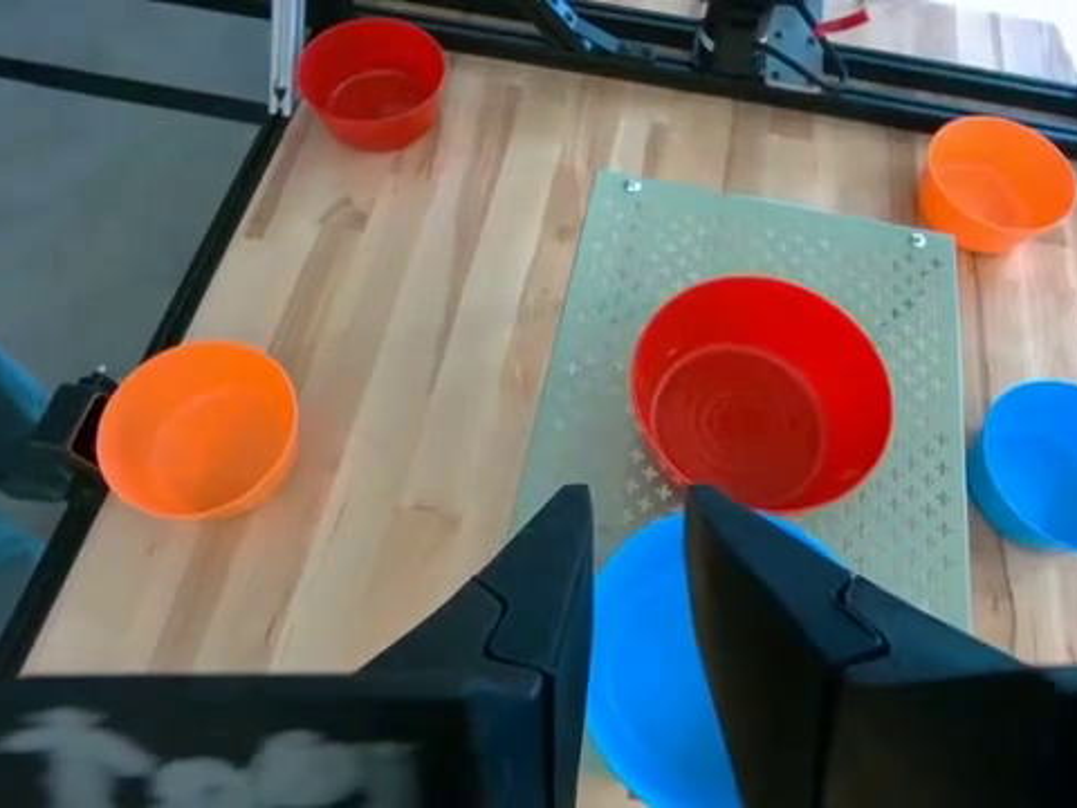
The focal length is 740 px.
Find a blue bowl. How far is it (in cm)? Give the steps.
Location: (1064, 458)
Opposite edges: (1068, 384), (1068, 551)
Size in the image = 551 − 384 = 167 px
Real size ≈ 11.3 cm
Depth = focal length × real size ÷ size in the image = 740 × 11.3 ÷ 167 = 50.1 cm
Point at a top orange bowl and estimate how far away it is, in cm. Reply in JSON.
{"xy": [999, 180], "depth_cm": 62.0}
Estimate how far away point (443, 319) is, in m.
0.543
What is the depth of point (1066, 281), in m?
0.593
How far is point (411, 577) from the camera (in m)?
0.461
